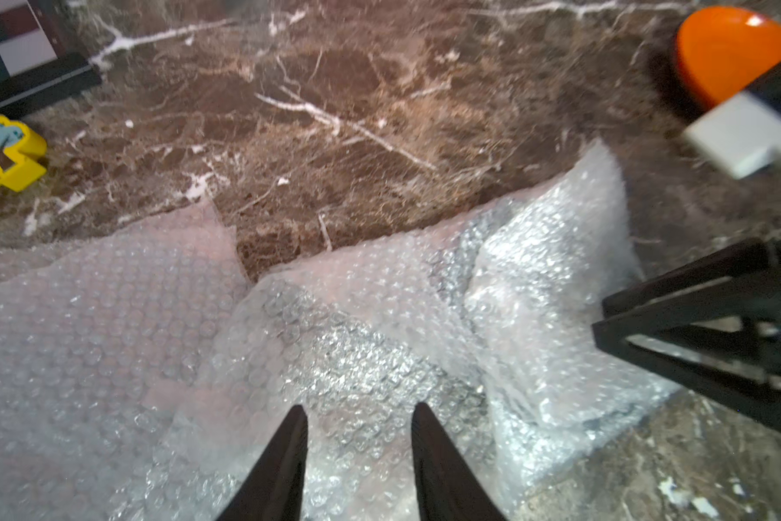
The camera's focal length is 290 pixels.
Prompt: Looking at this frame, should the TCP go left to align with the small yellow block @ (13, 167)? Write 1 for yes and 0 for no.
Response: 1

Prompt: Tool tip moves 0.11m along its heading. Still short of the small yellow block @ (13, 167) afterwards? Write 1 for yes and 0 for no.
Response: 1

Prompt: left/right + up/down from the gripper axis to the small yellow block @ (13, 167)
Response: left 0.248m / up 0.044m

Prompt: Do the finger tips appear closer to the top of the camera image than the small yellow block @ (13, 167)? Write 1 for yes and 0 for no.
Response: 0

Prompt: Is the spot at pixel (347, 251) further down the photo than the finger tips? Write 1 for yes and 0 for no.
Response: 0

